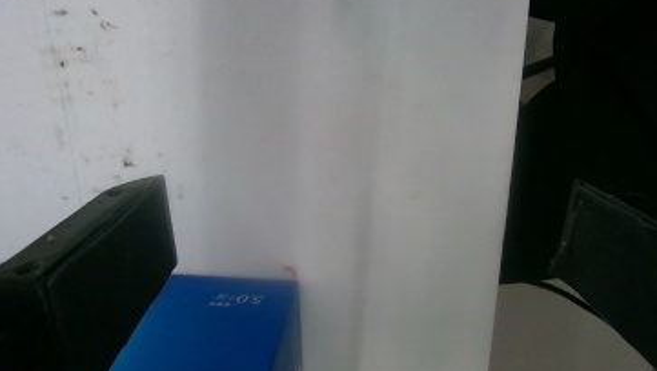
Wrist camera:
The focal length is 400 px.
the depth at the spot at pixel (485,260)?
10.7 inches.

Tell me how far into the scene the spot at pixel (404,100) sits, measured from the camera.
9.7 inches.

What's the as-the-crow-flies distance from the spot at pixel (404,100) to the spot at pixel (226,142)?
4.7 inches.

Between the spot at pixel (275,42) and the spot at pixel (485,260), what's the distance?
7.9 inches.

